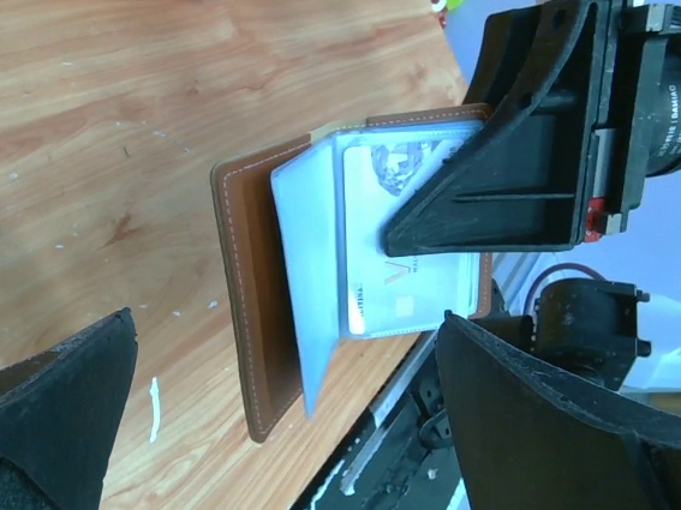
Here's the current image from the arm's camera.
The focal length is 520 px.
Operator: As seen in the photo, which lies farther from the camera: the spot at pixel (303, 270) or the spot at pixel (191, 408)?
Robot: The spot at pixel (191, 408)
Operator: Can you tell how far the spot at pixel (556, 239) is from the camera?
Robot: 23.3 centimetres
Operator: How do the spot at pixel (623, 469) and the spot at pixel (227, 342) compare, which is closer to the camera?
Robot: The spot at pixel (623, 469)
